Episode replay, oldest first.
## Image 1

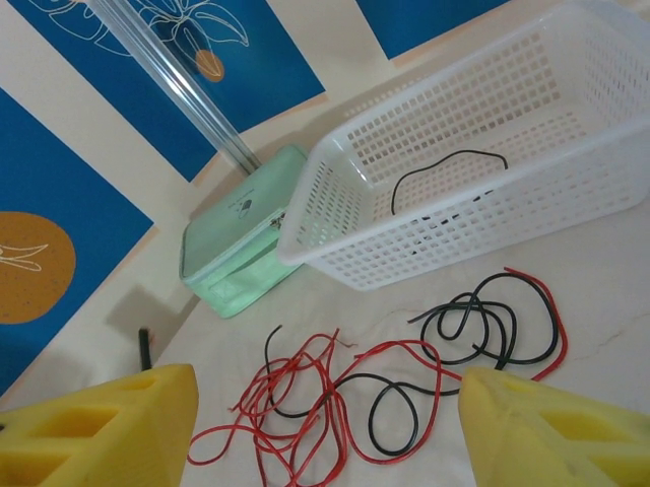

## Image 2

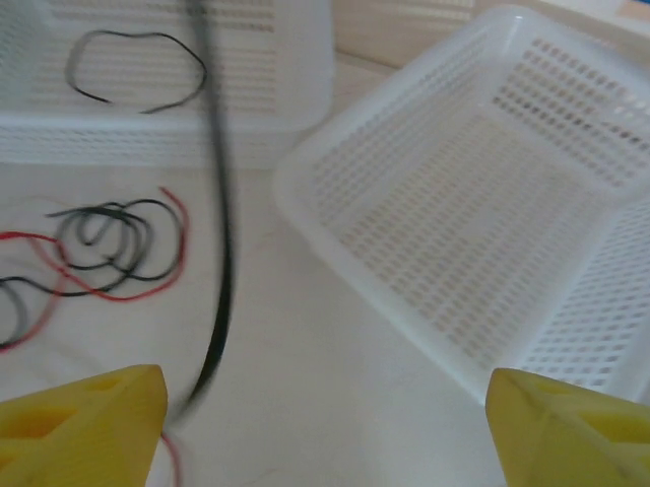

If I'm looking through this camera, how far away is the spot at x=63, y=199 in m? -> 0.367 metres
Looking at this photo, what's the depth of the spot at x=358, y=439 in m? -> 0.302 metres
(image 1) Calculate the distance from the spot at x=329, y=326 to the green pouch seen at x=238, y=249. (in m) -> 0.165 metres
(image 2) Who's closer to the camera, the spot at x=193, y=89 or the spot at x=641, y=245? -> the spot at x=641, y=245
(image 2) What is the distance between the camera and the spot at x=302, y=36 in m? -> 0.396 metres
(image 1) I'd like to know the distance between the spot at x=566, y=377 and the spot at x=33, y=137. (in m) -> 0.732 metres
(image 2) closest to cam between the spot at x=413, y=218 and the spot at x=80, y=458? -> the spot at x=80, y=458
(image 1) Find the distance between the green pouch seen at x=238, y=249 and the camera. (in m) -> 0.521 metres
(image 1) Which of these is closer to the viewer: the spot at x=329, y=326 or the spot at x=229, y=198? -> the spot at x=329, y=326
